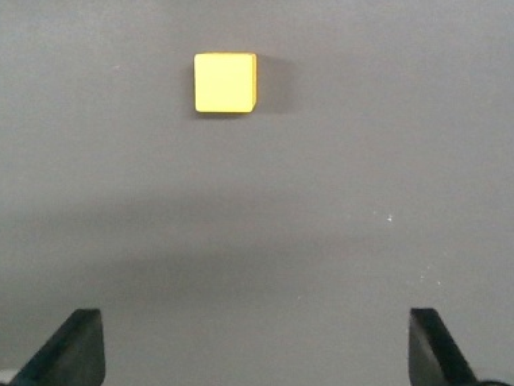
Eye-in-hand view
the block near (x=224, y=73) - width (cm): 5.3
